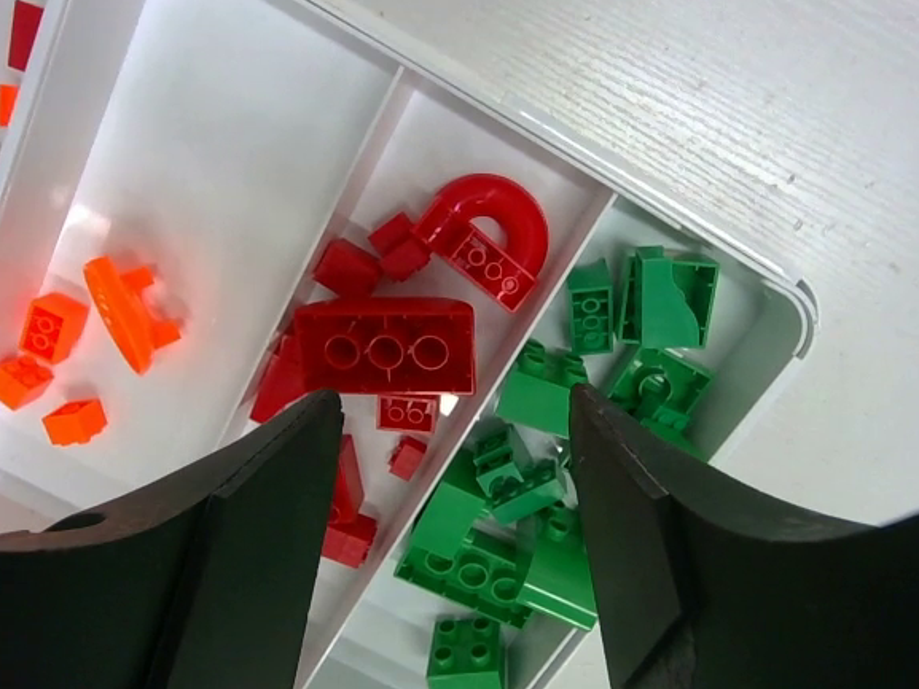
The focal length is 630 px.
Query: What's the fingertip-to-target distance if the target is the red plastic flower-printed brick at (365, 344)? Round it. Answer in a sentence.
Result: The gap from the gripper tips to the red plastic flower-printed brick at (365, 344) is around 8 centimeters.
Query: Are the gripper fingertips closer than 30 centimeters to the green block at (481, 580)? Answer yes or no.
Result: Yes.
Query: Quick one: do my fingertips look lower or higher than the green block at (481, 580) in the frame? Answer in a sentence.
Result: In the frame, the fingertips appear higher than the green block at (481, 580).
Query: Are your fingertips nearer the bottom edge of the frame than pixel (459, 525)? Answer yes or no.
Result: No.
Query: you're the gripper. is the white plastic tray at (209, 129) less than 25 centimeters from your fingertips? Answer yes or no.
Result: Yes.
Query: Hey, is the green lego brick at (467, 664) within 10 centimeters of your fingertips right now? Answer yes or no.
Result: No.
